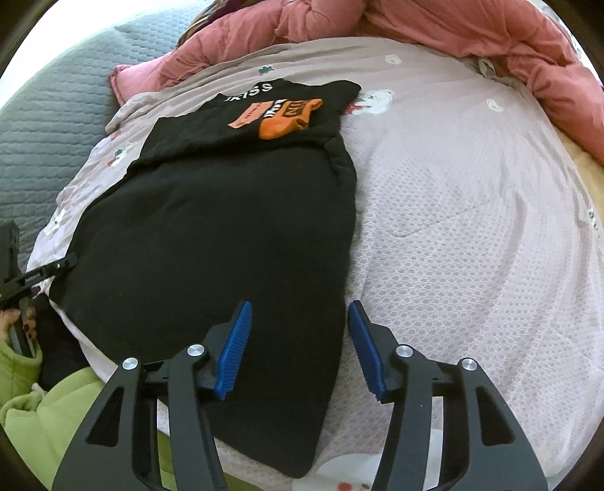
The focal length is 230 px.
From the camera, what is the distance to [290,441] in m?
0.086

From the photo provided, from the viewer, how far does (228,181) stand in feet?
0.650

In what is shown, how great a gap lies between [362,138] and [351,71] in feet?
0.732

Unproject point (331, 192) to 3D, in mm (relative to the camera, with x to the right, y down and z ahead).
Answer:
(23, -41, 166)

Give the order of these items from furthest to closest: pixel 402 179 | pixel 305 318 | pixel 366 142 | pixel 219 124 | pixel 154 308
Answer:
pixel 219 124 > pixel 366 142 > pixel 402 179 > pixel 154 308 > pixel 305 318

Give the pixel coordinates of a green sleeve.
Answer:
(34,400)

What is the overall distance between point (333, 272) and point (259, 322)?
4.9cm

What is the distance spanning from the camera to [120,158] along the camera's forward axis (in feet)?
1.346

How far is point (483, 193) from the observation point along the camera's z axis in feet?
0.462

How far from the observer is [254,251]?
0.486 ft

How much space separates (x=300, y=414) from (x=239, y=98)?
0.449m

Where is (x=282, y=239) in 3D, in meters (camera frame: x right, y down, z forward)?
(-0.011, -0.005, 0.146)

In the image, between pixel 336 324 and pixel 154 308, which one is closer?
pixel 336 324

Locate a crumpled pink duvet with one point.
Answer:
(453, 34)

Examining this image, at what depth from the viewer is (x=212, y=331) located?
88mm

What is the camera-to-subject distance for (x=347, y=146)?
0.216 metres

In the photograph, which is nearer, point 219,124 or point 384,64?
point 219,124

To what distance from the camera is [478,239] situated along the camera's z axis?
12.2 centimetres

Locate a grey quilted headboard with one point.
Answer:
[49,125]

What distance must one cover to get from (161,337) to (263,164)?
17.1 centimetres
